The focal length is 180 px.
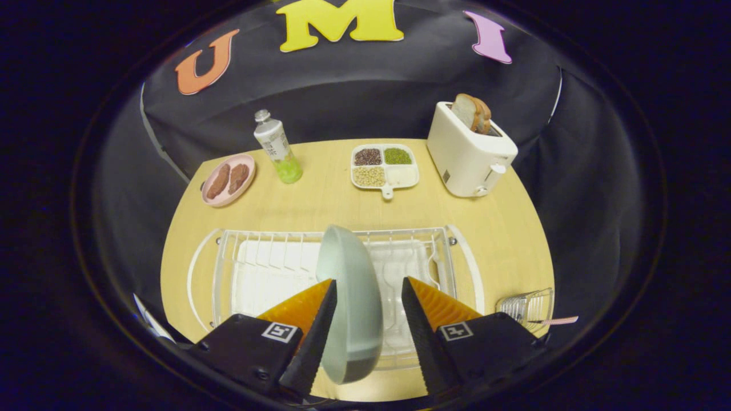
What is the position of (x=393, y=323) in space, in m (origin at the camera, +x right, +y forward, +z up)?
(0.038, 0.252, -0.218)

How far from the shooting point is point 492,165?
0.292 meters

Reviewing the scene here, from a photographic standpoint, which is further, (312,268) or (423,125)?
(423,125)

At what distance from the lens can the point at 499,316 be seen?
0.208 ft

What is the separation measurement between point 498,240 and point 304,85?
717 mm

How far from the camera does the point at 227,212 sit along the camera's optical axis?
15.55 inches

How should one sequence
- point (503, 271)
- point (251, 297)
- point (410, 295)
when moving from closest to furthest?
point (410, 295) < point (251, 297) < point (503, 271)

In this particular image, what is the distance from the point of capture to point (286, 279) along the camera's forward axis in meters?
0.296

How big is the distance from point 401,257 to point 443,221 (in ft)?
0.456

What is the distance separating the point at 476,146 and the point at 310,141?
538 mm

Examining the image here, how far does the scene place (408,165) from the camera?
46.3 cm

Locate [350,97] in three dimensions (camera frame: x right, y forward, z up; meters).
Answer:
(-0.060, 0.457, 0.397)

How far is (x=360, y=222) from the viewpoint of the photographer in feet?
1.230

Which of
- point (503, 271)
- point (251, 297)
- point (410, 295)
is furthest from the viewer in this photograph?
point (503, 271)

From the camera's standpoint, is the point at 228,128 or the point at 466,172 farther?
the point at 228,128

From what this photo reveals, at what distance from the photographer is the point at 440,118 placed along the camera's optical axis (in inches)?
14.72

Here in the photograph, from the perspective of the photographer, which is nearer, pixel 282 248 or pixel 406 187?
pixel 282 248

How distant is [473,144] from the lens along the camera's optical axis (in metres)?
0.284

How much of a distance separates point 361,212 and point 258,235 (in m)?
0.231

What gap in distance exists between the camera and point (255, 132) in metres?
0.283

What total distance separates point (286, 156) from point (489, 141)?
421 mm

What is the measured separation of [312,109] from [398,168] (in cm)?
35.5

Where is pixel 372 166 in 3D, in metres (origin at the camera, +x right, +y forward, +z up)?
(0.003, 0.460, 0.128)
